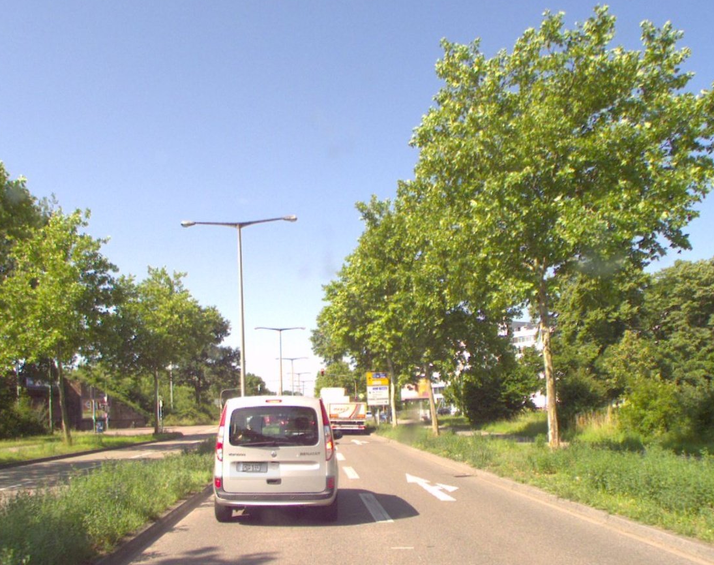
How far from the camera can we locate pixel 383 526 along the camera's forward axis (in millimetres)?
7926

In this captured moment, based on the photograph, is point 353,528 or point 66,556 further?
point 353,528

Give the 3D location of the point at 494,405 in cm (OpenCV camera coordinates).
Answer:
(976, 886, 4659)

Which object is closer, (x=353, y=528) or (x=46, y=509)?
(x=46, y=509)

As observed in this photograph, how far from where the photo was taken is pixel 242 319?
28.4 metres

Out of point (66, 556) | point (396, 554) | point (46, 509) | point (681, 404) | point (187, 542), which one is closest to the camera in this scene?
point (66, 556)

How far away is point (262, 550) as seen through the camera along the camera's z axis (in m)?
6.44

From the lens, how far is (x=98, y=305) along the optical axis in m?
31.6

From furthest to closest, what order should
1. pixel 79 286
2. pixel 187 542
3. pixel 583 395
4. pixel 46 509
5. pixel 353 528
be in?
pixel 583 395 > pixel 79 286 > pixel 353 528 > pixel 187 542 > pixel 46 509

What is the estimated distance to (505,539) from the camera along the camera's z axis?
7213 millimetres

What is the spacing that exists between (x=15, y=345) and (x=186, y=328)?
21.3m

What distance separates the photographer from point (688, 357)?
82.6 metres

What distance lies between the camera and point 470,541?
7.16 meters

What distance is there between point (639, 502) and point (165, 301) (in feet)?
137

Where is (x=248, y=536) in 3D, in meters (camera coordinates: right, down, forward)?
(-1.34, 3.04, 7.27)

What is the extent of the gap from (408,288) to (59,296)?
643 inches

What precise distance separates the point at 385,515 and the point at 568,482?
12.7ft

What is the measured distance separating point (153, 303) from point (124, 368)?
5399 mm

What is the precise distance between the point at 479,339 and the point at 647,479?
21823mm

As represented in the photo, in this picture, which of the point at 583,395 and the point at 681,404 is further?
the point at 583,395

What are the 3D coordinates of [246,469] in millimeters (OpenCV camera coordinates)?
(-1459, 2367, 7840)

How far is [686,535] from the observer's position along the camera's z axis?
6.99m

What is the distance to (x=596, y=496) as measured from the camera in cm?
946
